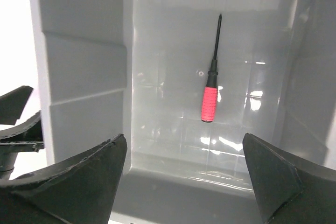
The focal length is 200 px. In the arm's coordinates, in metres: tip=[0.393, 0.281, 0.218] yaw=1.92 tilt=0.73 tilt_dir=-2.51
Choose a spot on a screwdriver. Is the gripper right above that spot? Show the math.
Screwdriver: at (210, 100)
Where the gripper would land: (212, 105)
Error right in the image ≈ -0.004 m
Error up in the image ≈ 0.007 m
Image right, in the arm's axes = (cos(yaw), sin(yaw)) = (cos(1.92), sin(1.92)) = (-0.342, 0.940)
Image up, in the arm's axes = (-sin(yaw), cos(yaw)) = (-0.940, -0.342)
Move = error right × image right + error up × image up = -0.004 × (-0.342, 0.940) + 0.007 × (-0.940, -0.342) = (-0.005, -0.006) m
Goal = tip + move = (0.393, 0.281) + (-0.005, -0.006) = (0.388, 0.275) m
Length of the move = √((-0.005)² + (-0.006)²) = 0.008 m
Lined up (within 0.02 m)? 0.008 < 0.02, so yes
